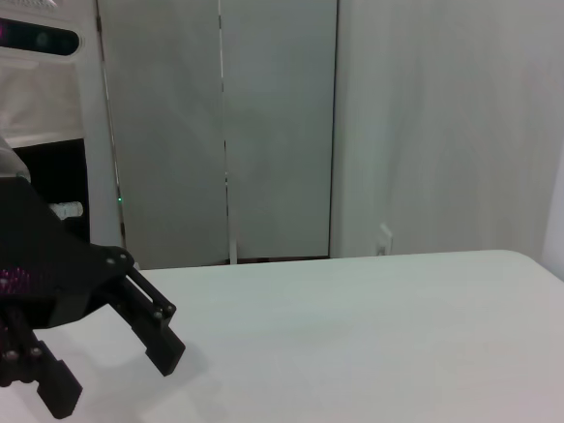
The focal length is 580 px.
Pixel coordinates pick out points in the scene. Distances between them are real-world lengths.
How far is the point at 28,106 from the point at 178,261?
1.18 metres

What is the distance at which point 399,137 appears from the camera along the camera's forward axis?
1.46 meters

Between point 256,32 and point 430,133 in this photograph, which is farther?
point 256,32

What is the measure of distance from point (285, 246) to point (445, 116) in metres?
1.11

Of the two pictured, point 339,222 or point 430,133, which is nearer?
point 430,133

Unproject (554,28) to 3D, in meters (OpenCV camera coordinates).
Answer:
(0.382, -0.256, 0.836)

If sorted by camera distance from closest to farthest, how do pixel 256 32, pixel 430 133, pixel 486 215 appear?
pixel 486 215 → pixel 430 133 → pixel 256 32

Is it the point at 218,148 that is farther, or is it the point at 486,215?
the point at 218,148

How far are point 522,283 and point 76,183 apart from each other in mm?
889

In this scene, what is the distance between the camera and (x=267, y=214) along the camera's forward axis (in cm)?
216.3

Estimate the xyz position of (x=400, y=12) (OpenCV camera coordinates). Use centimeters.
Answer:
(27.8, -46.6, 138.7)

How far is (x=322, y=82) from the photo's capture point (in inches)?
77.44

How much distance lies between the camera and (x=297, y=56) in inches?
76.11

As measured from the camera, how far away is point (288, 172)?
2097 mm

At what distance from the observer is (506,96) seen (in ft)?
3.20

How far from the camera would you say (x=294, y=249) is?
7.305 ft

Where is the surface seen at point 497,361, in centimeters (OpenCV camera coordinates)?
(18.8, 13.1, 51.5)

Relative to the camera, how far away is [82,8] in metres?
1.79

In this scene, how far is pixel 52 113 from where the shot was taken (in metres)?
1.14

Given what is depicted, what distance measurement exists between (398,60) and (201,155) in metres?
0.86

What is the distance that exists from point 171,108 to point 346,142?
1.978ft

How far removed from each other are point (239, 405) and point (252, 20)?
1.62 m

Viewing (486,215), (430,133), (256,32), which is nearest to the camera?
(486,215)
